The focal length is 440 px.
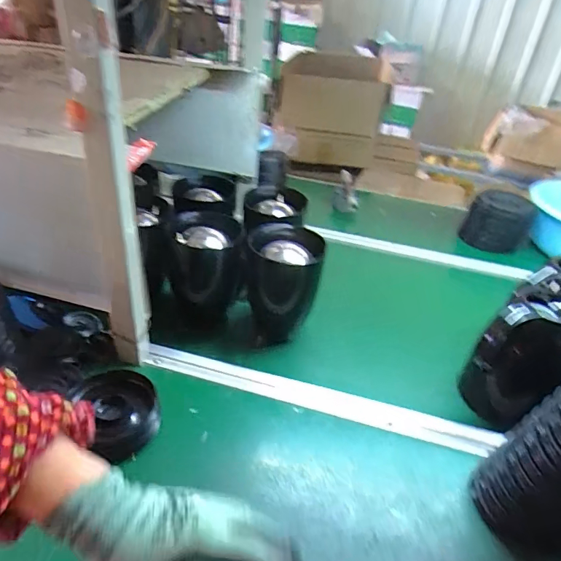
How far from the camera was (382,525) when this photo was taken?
0.539 meters

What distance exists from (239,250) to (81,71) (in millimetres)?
328

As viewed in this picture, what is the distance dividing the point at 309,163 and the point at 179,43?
0.703 metres

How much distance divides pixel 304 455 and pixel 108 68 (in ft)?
1.790

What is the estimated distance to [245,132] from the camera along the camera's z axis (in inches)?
38.18

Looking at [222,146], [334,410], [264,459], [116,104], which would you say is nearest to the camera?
[116,104]

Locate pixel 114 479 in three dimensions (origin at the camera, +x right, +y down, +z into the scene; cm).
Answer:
(-13.2, 15.7, 34.4)

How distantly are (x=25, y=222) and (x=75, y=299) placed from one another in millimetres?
142

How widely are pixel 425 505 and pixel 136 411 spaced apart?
401 mm

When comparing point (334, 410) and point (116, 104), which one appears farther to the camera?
point (334, 410)

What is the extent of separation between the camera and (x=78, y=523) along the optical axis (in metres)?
0.310

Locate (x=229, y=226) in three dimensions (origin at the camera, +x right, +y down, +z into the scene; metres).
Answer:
(-0.089, -0.094, 0.752)

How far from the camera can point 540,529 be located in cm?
51.8

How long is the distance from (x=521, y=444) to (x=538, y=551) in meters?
0.123

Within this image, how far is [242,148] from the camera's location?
100.9 centimetres

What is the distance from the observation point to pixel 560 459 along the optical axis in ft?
1.637

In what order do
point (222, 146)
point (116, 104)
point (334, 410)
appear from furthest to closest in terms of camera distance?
point (222, 146) → point (334, 410) → point (116, 104)

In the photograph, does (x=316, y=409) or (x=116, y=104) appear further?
(x=316, y=409)

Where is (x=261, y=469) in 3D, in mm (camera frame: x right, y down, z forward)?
(-25, 252, 582)

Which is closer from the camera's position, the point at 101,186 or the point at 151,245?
the point at 101,186

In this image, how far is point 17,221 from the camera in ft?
2.258

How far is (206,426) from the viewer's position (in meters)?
0.629

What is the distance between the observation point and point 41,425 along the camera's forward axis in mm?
333
